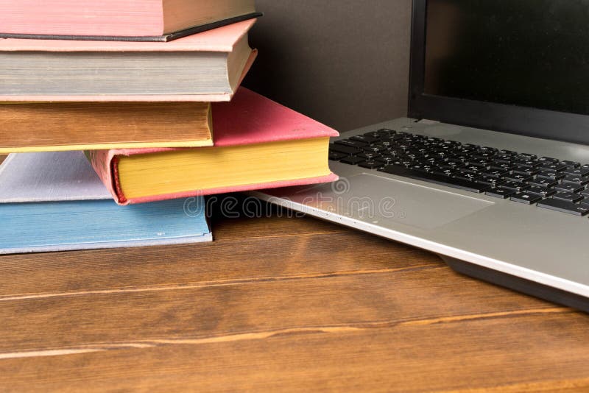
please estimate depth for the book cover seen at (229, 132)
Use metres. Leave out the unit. 0.584
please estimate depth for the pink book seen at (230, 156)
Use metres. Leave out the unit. 0.575
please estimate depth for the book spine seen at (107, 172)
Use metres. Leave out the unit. 0.554
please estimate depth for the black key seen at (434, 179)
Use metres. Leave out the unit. 0.614
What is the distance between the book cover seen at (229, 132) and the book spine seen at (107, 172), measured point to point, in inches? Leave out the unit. 3.2
